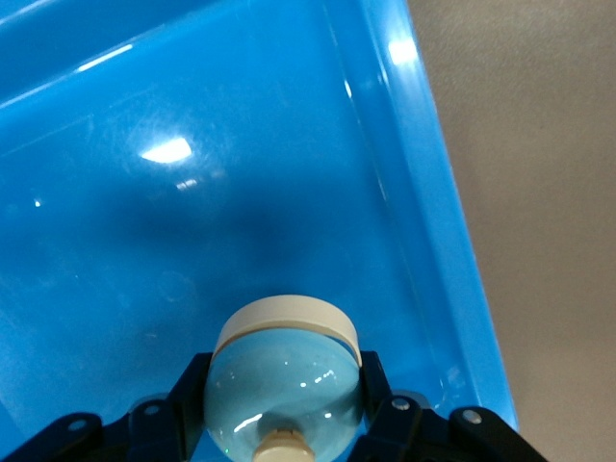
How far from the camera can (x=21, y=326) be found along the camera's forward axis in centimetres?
20.3

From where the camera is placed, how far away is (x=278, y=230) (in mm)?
173

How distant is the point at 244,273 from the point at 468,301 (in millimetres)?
100

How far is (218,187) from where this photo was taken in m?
0.171

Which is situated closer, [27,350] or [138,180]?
[138,180]

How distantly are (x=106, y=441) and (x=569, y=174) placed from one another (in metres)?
0.198

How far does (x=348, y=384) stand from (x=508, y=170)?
11.5 centimetres

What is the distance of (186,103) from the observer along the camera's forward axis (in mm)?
163

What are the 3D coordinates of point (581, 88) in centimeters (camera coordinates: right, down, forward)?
(11.1, -5.9, 15.1)

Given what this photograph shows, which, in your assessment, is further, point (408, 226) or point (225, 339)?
point (408, 226)

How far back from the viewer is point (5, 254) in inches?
7.59

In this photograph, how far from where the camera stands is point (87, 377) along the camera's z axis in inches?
8.21

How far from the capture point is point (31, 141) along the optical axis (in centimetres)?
17.6

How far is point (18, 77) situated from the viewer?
0.531 feet

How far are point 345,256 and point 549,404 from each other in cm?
13.4

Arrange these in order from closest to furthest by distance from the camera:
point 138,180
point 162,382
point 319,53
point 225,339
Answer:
point 225,339 < point 319,53 < point 138,180 < point 162,382

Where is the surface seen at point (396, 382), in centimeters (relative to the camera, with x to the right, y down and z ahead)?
(4.3, 7.6, 18.7)

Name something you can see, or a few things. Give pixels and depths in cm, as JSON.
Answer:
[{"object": "blue bell", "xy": [284, 385], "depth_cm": 11.1}]
